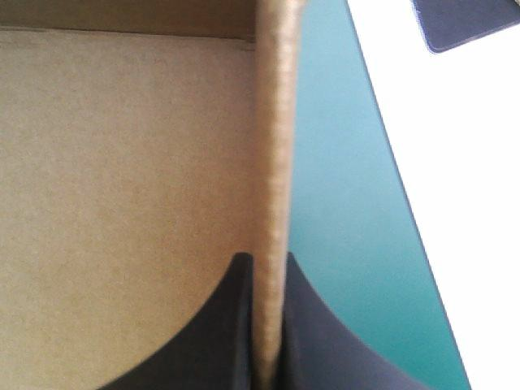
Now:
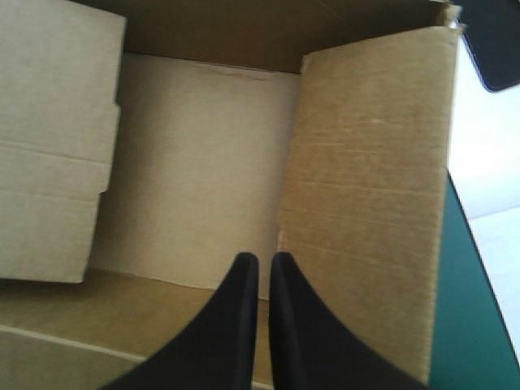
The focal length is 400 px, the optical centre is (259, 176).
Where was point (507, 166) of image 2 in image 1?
[448, 138]
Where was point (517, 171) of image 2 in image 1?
[458, 142]
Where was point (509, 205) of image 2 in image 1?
[450, 181]
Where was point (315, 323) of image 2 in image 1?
on the gripper
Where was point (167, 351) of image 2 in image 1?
on the gripper
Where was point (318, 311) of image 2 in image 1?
on the gripper
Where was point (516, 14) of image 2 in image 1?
out of view
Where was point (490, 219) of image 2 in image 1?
[431, 199]
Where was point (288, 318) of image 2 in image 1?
on the gripper
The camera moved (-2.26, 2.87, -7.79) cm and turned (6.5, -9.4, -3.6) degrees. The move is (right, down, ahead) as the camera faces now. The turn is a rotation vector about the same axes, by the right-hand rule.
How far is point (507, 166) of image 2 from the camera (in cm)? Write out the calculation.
Match in image 1: (448, 138)
Lens distortion: small
Without the rotation = (448, 138) rotated by (-6.5, 9.4, 3.6) degrees = (536, 197)
Shift in y = 197 - 166 = 31 px
Pixels from centre = 197 - 176 = 21 px
Depth = (focal length * move down - pixels from centre * move ahead) / shift = (400 * 2.87 - 21 * (-7.79)) / 31 = (1148 - (-163.59)) / 31 = 1311.59 / 31 = 42.3 cm
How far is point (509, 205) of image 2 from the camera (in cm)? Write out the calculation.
Match in image 1: (450, 181)
Lens distortion: small
Without the rotation = (450, 181) rotated by (-6.5, 9.4, 3.6) degrees = (539, 245)
Shift in y = 245 - 205 = 40 px
Pixels from centre = 245 - 176 = 69 px
Depth = (focal length * move down - pixels from centre * move ahead) / shift = (400 * 2.87 - 69 * (-7.79)) / 40 = (1148 - (-537.51)) / 40 = 1685.51 / 40 = 42.1 cm
